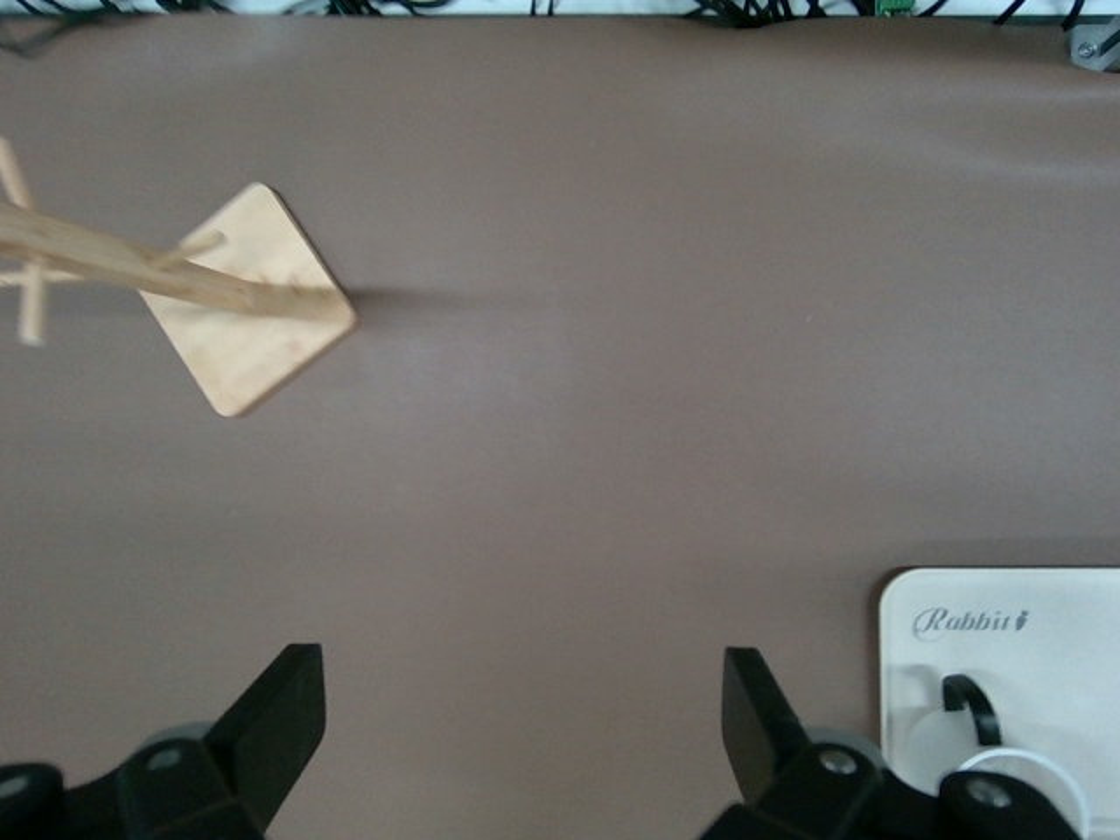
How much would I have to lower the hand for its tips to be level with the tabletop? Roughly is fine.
423 millimetres.
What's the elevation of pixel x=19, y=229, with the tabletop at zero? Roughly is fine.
238 millimetres.
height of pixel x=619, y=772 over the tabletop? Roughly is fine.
0 millimetres.
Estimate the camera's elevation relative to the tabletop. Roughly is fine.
584 millimetres.
